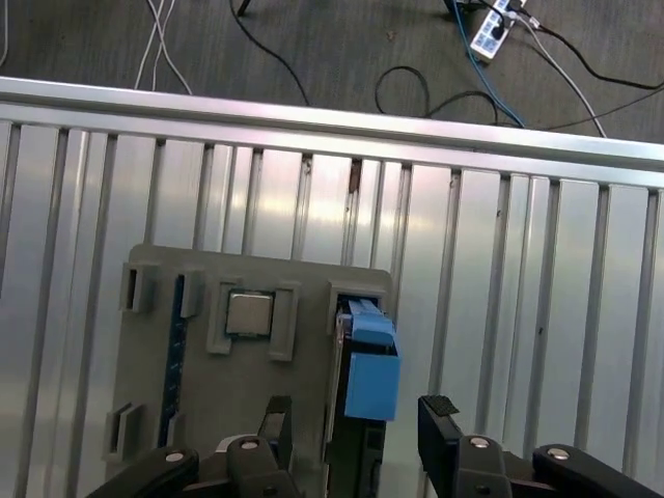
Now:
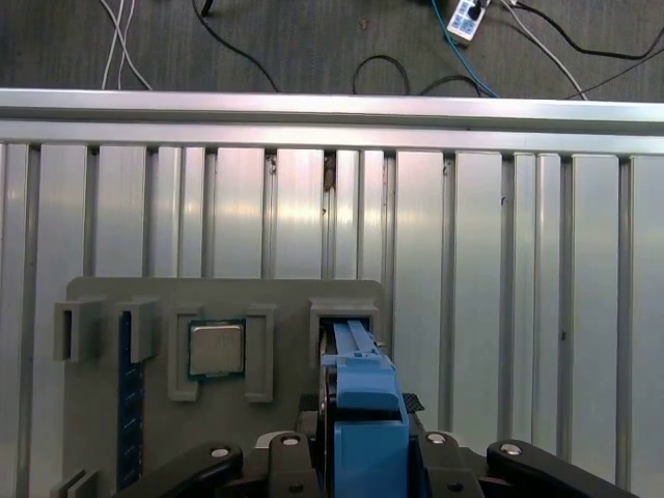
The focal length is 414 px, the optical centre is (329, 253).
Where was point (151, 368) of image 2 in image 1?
[194, 324]
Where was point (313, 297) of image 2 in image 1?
[333, 278]
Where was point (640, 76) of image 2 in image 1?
[653, 105]
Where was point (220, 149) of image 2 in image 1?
[265, 151]
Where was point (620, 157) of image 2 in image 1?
[601, 184]
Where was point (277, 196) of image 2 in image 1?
[309, 194]
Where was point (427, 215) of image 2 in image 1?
[434, 220]
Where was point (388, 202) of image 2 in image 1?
[402, 207]
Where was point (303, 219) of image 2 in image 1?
[330, 215]
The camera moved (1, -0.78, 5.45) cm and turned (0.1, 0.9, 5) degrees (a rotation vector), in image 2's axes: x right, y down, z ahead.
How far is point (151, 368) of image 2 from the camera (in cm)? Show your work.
In image 1: (194, 324)
Lens distortion: small
Without the rotation = (194, 324) rotated by (-0.1, -0.9, -5) degrees = (194, 337)
Disparity in x = 194 - 151 = 43 px
Pixels from centre = 194 - 329 = -135 px
Depth = (focal length * move right - pixels from centre * move ahead) / disparity = (414 * 1 - (-135) * 5.45) / 43 = (414 - (-735.75)) / 43 = 1149.75 / 43 = 26.7 cm
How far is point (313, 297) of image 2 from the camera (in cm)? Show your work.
In image 1: (333, 278)
Lens distortion: small
Without the rotation = (333, 278) rotated by (-0.1, -0.9, -5) degrees = (329, 279)
Disparity in y = 279 - 297 = -18 px
Pixels from centre = 279 - 253 = 26 px
Depth = (focal length * move down - pixels from centre * move ahead) / disparity = (414 * (-0.78) - 26 * 5.45) / (-18) = (-322.92 - 141.7) / (-18) = -464.62 / (-18) = 25.8 cm
